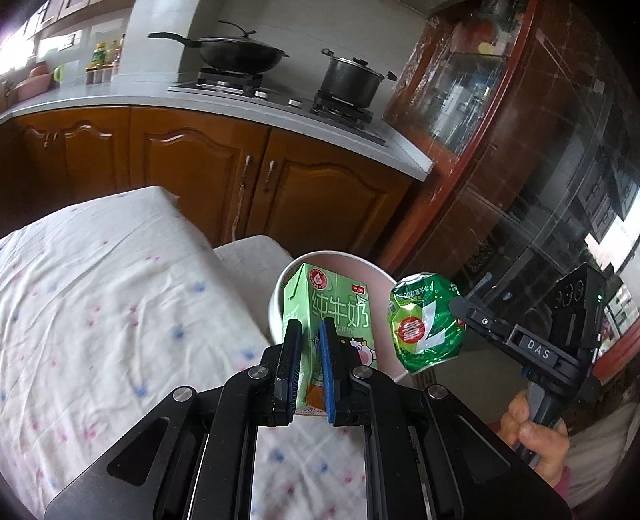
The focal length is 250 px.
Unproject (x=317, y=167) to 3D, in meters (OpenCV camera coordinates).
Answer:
(0.024, -0.275, 0.673)

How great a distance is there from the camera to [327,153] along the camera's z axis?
641 mm

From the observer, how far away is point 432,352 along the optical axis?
0.18 m

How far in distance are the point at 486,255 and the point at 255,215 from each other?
0.80 m

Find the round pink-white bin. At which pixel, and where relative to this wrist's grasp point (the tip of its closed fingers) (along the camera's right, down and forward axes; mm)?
(276, 304), offset (-34, 10, 130)

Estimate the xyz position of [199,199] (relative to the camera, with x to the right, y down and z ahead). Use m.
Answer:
(-0.354, -0.206, 0.730)

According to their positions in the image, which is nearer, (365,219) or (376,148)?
(376,148)

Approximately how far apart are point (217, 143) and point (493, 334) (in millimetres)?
725

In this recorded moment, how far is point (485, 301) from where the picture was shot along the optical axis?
0.99 m

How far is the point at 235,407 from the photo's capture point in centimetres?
6.2

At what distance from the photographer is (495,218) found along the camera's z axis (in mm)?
620

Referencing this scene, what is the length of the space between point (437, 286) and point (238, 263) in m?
0.50

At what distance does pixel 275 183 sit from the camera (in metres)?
0.71

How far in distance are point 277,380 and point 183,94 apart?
77.6 cm

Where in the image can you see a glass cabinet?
(461, 90)

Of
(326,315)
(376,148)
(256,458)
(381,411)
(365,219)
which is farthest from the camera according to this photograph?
(365,219)

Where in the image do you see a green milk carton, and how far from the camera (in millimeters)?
(338, 310), 138 millimeters

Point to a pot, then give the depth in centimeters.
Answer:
(354, 82), 67.4 centimeters

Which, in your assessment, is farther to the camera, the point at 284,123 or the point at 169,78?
the point at 169,78

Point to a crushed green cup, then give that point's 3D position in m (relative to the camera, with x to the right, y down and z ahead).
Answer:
(424, 324), at (0.099, 0.053, 0.191)

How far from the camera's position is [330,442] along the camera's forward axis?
188 millimetres

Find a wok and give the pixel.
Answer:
[240, 50]

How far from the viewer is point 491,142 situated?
0.46m
